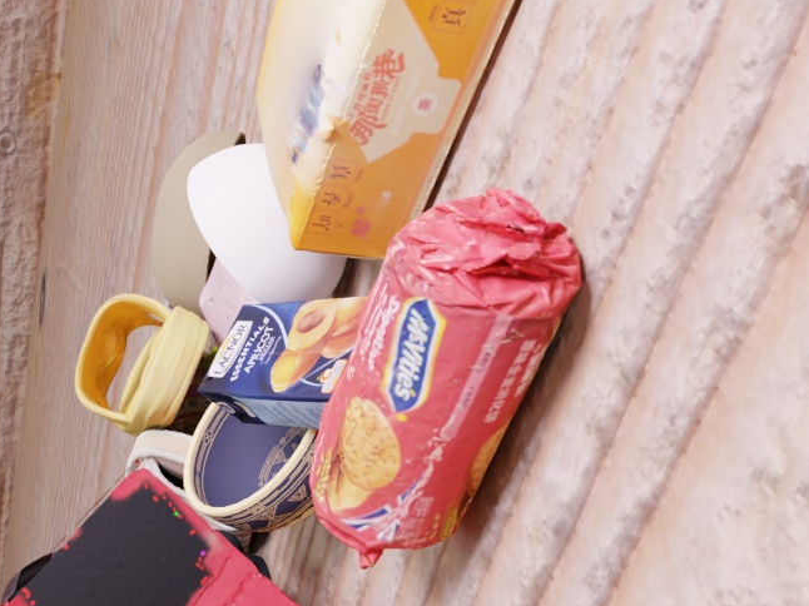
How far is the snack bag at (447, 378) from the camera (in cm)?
49.1
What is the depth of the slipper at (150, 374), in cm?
86.3
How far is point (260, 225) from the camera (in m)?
0.662
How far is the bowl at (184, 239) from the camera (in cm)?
89.5
